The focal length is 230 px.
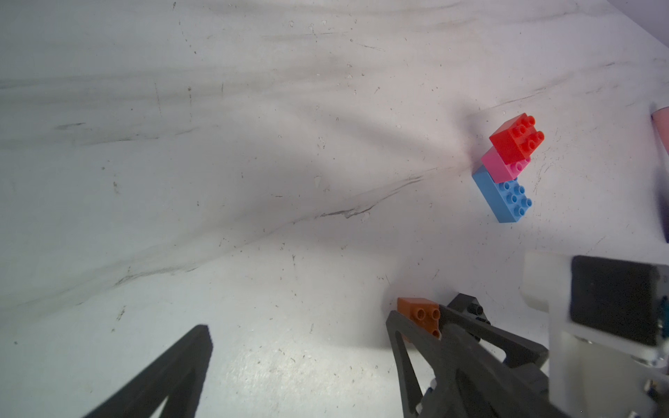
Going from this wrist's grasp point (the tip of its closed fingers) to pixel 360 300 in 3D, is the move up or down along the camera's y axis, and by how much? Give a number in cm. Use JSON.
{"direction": "down", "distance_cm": 2.9}

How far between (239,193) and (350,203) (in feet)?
0.32

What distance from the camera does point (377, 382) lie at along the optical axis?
0.683 feet

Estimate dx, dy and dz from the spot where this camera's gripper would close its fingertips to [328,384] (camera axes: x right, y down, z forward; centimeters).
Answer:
(-0.1, 8.9, 10.0)

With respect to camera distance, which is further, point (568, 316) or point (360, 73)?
point (360, 73)

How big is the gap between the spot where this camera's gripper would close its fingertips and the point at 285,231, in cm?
11.4

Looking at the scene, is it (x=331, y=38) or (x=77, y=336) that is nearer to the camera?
(x=77, y=336)

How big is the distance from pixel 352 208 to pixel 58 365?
226mm

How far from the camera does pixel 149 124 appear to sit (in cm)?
17.8

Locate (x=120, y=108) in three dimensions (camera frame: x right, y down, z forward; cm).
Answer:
(-15.4, -6.8, 17.3)

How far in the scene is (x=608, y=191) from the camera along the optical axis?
0.34 metres

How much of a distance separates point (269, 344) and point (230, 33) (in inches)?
9.68

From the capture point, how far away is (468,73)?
284 mm

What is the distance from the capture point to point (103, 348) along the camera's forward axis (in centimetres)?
15.6

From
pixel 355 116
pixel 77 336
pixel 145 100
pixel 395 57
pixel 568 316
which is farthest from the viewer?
pixel 395 57

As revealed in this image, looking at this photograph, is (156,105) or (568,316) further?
(156,105)

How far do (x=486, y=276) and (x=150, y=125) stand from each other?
344mm

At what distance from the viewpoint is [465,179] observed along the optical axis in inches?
10.42

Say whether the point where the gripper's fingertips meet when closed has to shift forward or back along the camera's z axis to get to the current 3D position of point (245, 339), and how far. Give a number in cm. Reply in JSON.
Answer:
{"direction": "forward", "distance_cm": 8.6}

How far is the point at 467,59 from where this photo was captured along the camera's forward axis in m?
0.29

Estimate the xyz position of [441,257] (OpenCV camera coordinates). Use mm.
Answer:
(117, 50, 243)

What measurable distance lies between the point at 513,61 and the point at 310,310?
387 mm

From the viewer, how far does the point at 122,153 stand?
17.1 cm

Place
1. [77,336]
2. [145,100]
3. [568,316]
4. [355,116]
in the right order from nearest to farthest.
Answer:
[568,316] → [77,336] → [145,100] → [355,116]

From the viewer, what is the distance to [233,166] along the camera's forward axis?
0.632 ft

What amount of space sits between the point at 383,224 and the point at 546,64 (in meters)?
0.34

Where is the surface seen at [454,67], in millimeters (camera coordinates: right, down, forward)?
(148, -153, 278)
